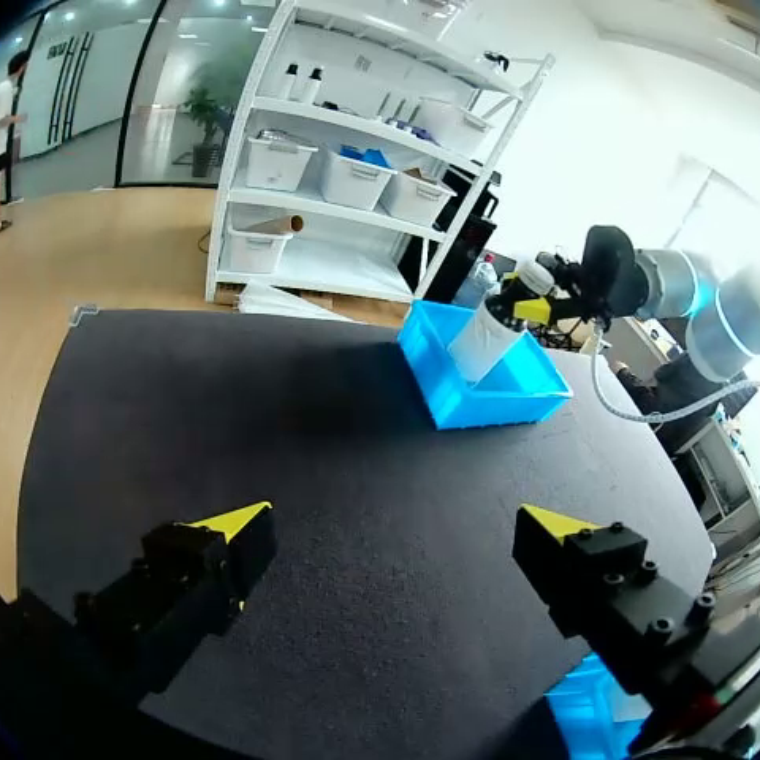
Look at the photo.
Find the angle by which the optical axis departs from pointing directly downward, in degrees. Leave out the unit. 49
